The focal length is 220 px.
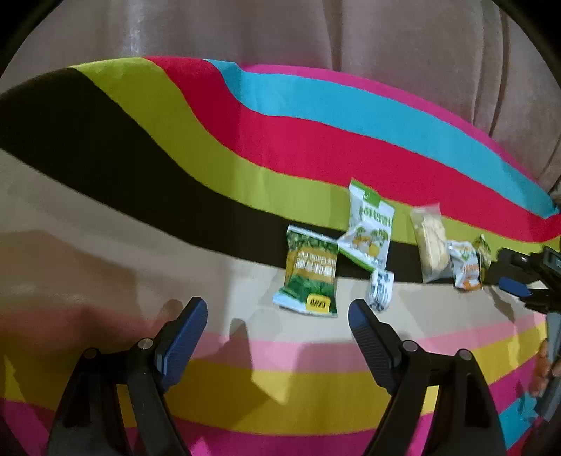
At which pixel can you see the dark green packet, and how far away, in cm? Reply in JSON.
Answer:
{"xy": [310, 275], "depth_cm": 17.5}

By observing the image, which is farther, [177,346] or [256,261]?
[256,261]

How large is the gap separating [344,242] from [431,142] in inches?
8.17

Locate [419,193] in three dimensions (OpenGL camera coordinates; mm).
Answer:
(180, 63, -226)

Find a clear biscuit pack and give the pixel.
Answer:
[431, 242]

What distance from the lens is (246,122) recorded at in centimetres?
20.5

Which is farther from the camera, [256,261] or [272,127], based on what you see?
[272,127]

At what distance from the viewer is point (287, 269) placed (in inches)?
7.05

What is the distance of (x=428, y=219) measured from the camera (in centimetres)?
21.4

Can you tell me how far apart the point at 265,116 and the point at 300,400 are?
0.887 feet

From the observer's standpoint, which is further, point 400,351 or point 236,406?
point 236,406

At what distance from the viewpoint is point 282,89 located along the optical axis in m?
0.22

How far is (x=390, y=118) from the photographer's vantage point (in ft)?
0.72

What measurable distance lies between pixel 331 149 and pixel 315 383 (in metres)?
0.23

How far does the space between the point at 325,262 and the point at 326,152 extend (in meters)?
0.12

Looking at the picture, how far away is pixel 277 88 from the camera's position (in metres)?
0.22

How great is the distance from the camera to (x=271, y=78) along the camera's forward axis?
21.7cm

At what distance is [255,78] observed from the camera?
21.3 cm

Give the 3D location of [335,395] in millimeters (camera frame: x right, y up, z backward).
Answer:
(40, -105, -118)
